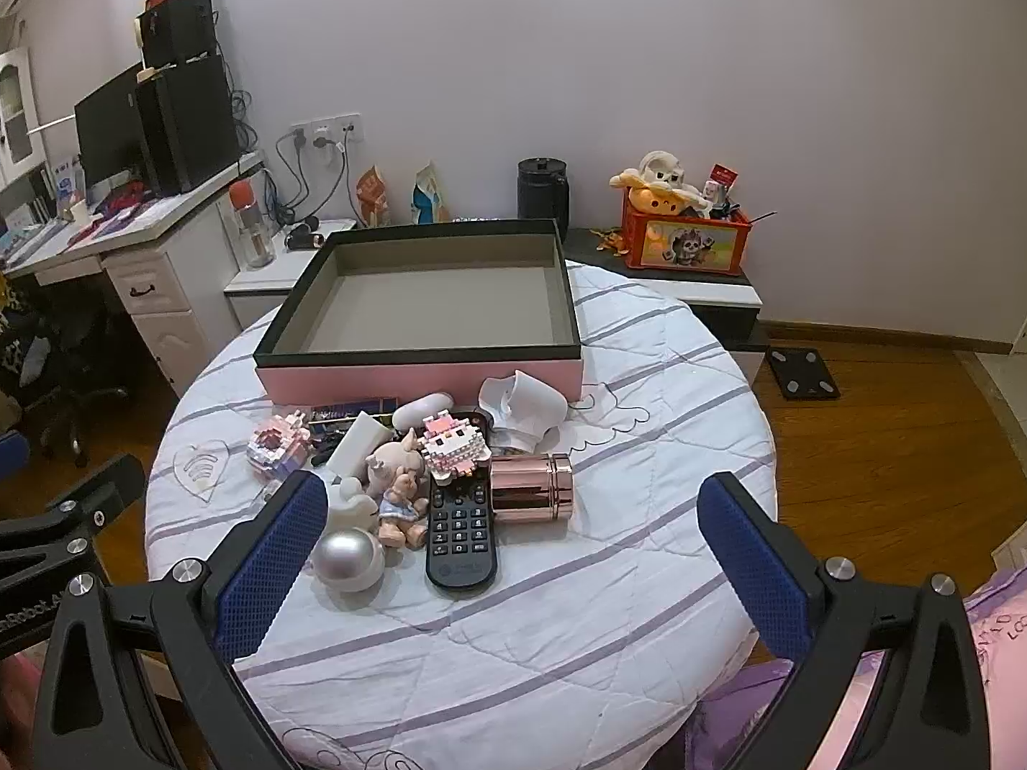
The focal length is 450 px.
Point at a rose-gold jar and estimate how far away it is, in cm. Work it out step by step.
Location: (532, 488)
Edges: (491, 490), (572, 486)
Size in pixels = sqrt((572 - 491)^2 + (490 - 486)^2) = 81 px
True size: about 5.1 cm
Depth = focal length * true size / size in pixels = 450 * 5.1 / 81 = 28.3 cm
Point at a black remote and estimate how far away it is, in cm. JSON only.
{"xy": [462, 524], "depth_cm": 27.4}
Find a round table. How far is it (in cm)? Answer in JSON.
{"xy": [590, 614], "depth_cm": 23.3}
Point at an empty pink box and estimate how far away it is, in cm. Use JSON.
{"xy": [417, 378], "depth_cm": 35.1}
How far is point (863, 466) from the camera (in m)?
1.041
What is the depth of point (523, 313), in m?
0.461
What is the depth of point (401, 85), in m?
1.064
